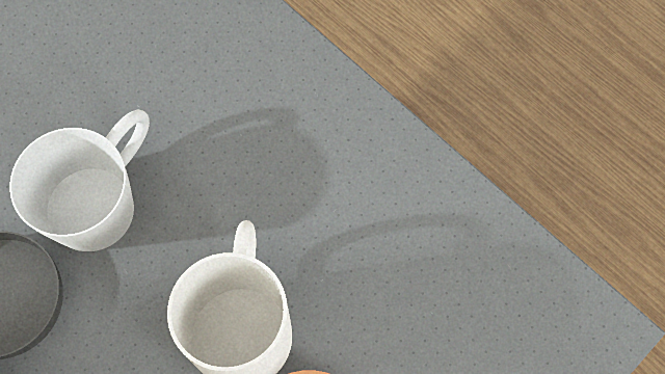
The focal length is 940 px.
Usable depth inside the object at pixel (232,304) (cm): 10cm
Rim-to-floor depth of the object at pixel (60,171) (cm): 7cm
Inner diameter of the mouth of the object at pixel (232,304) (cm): 8cm
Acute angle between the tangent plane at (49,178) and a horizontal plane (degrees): 83 deg
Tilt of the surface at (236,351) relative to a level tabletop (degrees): 0 deg
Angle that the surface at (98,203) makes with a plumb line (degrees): 90 deg
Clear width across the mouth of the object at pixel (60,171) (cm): 8cm
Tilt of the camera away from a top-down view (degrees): 19 deg
